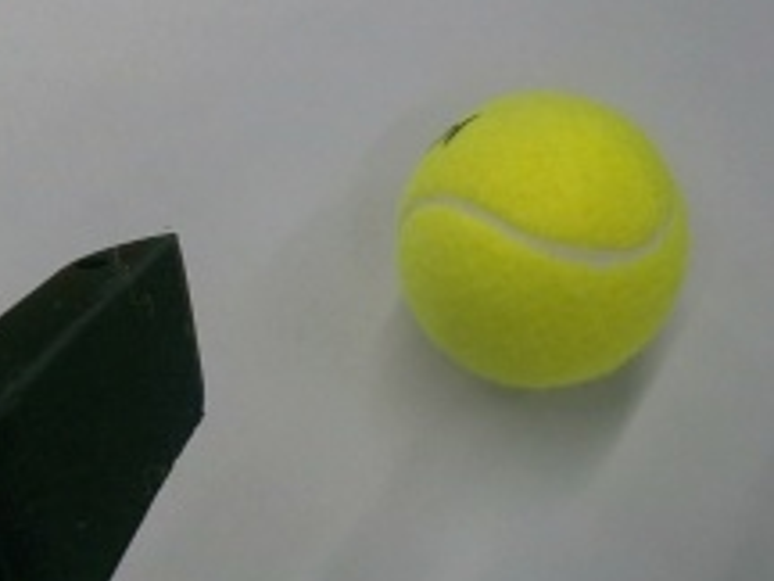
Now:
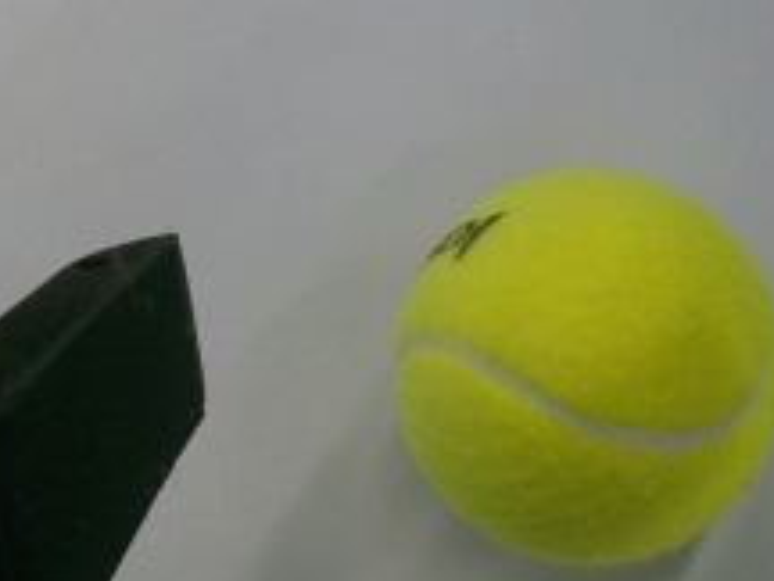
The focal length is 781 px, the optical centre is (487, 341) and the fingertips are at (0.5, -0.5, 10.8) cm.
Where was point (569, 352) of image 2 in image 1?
[525, 190]
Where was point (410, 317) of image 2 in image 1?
[410, 190]
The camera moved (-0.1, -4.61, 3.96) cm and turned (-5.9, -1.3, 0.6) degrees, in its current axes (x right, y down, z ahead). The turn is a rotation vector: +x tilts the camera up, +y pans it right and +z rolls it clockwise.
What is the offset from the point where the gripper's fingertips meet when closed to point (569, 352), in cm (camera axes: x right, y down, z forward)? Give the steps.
Match in image 1: (525, 190)
Lens distortion: small
Without the rotation = (525, 190) rotated by (5.9, 1.3, -0.6) degrees = (542, 104)
Parallax in y = 104 - 352 = -248 px
Pixels from centre = 104 - 341 = -237 px
Depth = (focal length · move down - pixels from centre · move ahead) / parallax = (781 · (-4.61) - (-237) · 3.96) / (-248) = (-3600.41 - (-938.52)) / (-248) = -2661.89 / (-248) = 10.7 cm
Right of the camera = (x - centre x) · depth / focal length = (569 - 487) · 10.7 / 781 = 1.1 cm
Down from the camera = (y - centre y) · depth / focal length = (352 - 341) · 10.7 / 781 = 0.2 cm
From the fingertips = (right, down, depth) - fingertips = (1.1, 0.2, 10.7) - (0.5, -0.5, 10.8) = (0.6, 0.7, -0.1) cm
Is that point where the fingertips would close? yes
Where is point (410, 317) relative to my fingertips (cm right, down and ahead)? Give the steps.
Match in image 1: (410, 190)
Lens distortion: small
Without the rotation = (410, 190) rotated by (5.9, 1.3, -0.6) degrees = (424, 106)
Parallax in y = 106 - 317 = -211 px
Pixels from centre = 106 - 341 = -235 px
Depth = (focal length · move down - pixels from centre · move ahead) / parallax = (781 · (-4.61) - (-235) · 3.96) / (-211) = (-3600.41 - (-930.6)) / (-211) = -2669.81 / (-211) = 12.7 cm
Right of the camera = (x - centre x) · depth / focal length = (410 - 487) · 12.7 / 781 = -1.3 cm
Down from the camera = (y - centre y) · depth / focal length = (317 - 341) · 12.7 / 781 = -0.4 cm
From the fingertips = (right, down, depth) - fingertips = (-1.3, -0.4, 12.7) - (0.5, -0.5, 10.8) = (-1.8, 0.1, 1.9) cm
Is that point where the fingertips would close? no
